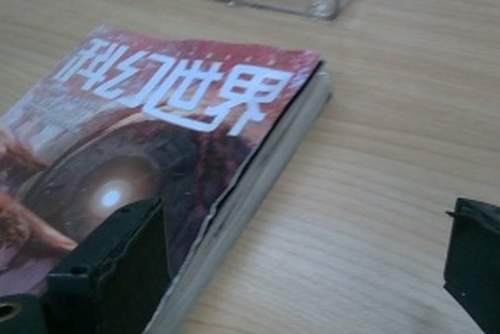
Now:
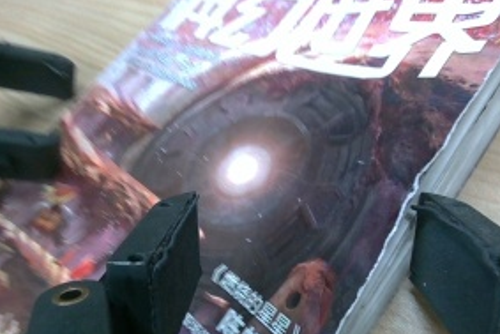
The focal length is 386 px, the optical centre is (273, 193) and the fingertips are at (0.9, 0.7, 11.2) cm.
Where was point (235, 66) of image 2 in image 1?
[111, 115]
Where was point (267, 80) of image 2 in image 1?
[135, 127]
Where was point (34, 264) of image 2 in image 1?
out of view
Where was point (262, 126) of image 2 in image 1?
[127, 164]
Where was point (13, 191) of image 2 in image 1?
out of view
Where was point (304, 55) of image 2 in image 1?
[162, 109]
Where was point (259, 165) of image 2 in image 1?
[122, 194]
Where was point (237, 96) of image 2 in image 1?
[111, 140]
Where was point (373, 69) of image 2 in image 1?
[205, 125]
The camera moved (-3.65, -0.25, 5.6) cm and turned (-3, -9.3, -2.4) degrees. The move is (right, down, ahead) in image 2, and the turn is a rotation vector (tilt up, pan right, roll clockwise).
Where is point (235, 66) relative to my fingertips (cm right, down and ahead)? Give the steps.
Match in image 1: (111, 115)
Lens distortion: small
With the camera's turn undone = (111, 115) rotated by (3, 9.3, 2.4) degrees = (183, 93)
Disparity in x = 183 − 235 = -52 px
Pixels from centre = 183 − 273 = -90 px
Depth = (focal length × move right − pixels from centre × move ahead) ÷ disparity = (386 × (-3.65) − (-90) × 5.6) ÷ (-52) = (-1408.9 − (-504)) ÷ (-52) = -904.9 ÷ (-52) = 17.4 cm
Right of the camera = (x − centre x) × depth ÷ focal length = (235 − 273) × 17.4 ÷ 386 = -1.7 cm
Down from the camera = (y − centre y) × depth ÷ focal length = (66 − 193) × 17.4 ÷ 386 = -5.7 cm
Offset = (right, down, depth) − fingertips = (-1.7, -5.7, 17.4) − (0.9, 0.7, 11.2) = (-2.6, -6.4, 6.2) cm
Between the fingers? no
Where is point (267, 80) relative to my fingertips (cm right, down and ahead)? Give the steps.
Match in image 1: (135, 127)
Lens distortion: small
With the camera's turn undone = (135, 127) rotated by (3, 9.3, 2.4) degrees = (204, 105)
Disparity in x = 204 − 267 = -63 px
Pixels from centre = 204 − 273 = -69 px
Depth = (focal length × move right − pixels from centre × move ahead) ÷ disparity = (386 × (-3.65) − (-69) × 5.6) ÷ (-63) = (-1408.9 − (-386.4)) ÷ (-63) = -1022.5 ÷ (-63) = 16.2 cm
Right of the camera = (x − centre x) × depth ÷ focal length = (267 − 273) × 16.2 ÷ 386 = -0.3 cm
Down from the camera = (y − centre y) × depth ÷ focal length = (80 − 193) × 16.2 ÷ 386 = -4.7 cm
Offset = (right, down, depth) − fingertips = (-0.3, -4.7, 16.2) − (0.9, 0.7, 11.2) = (-1.2, -5.4, 5.0) cm
Between the fingers? no
